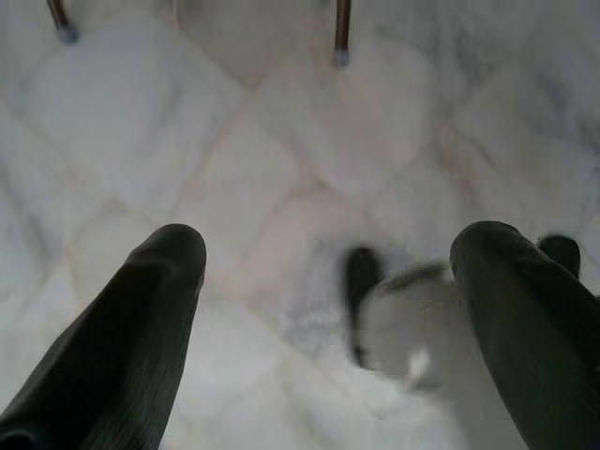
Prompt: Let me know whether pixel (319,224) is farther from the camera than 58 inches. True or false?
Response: False

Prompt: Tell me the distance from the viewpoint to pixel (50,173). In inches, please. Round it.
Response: Around 25 inches.

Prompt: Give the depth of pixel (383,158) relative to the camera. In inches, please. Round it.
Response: The camera is 24 inches from pixel (383,158).

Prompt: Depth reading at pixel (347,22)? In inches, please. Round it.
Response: Somewhere near 21 inches.

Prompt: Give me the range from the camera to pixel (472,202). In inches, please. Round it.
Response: The camera is 23 inches from pixel (472,202).

